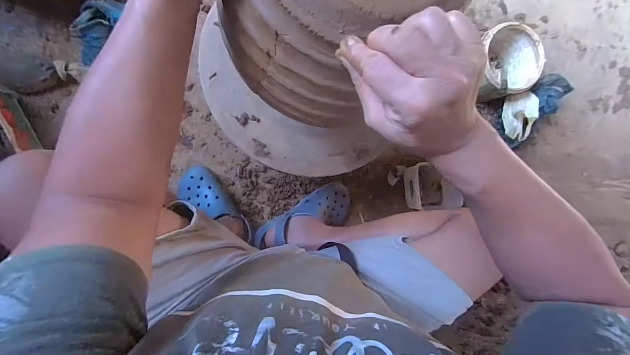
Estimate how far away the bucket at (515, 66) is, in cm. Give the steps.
Opposite edges: (511, 21), (511, 94)
Real size ≈ 20.5 cm
Size in the image = 94 - 21 = 73 px
Focal length ≈ 300 px
Distance from the camera = focal length · real size / size in the image = 300 · 20.5 / 73 = 84.2 cm
